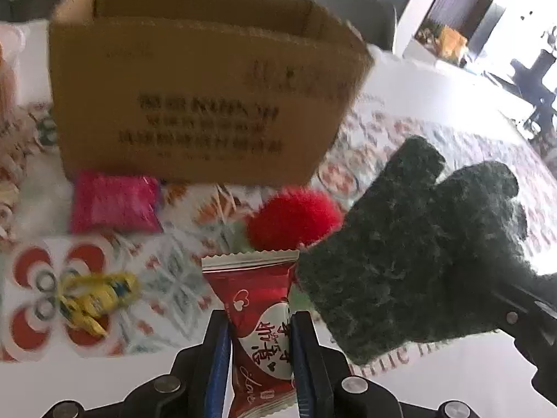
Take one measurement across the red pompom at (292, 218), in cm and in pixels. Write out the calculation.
Physical size ≈ 6.9 cm
Endpoints: (249, 242), (331, 199)
Size in pixels = √((331 − 249)² + (242 − 199)²) = 93 px
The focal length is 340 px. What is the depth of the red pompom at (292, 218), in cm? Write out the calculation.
Depth = focal length × physical size / size in pixels = 340 × 6.9 / 93 = 25.2 cm
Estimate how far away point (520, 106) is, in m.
2.766
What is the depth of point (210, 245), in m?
0.273
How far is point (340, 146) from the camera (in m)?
0.401
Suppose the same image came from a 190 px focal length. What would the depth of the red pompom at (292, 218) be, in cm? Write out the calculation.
Depth = focal length × physical size / size in pixels = 190 × 6.9 / 93 = 14.1 cm
